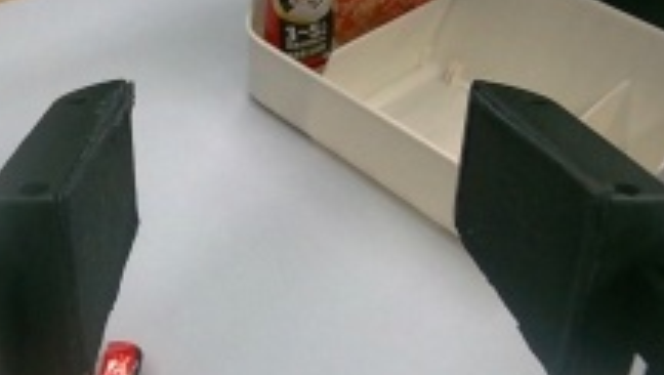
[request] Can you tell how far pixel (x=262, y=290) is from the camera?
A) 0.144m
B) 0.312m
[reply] B
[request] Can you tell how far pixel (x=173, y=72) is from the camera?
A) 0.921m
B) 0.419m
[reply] B
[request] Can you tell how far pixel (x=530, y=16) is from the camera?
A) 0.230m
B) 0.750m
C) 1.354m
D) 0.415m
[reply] D
